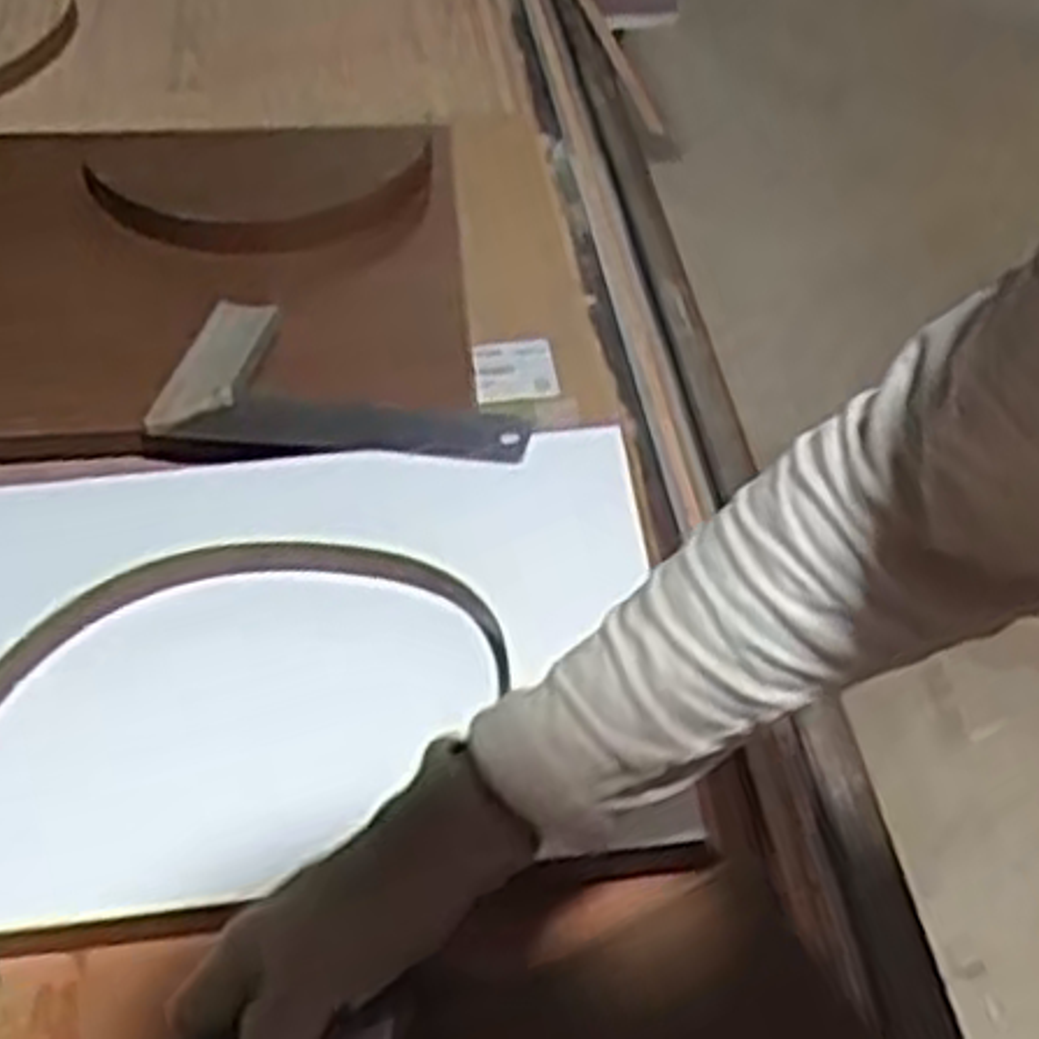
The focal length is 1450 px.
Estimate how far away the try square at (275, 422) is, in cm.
96.0
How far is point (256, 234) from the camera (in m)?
1.090
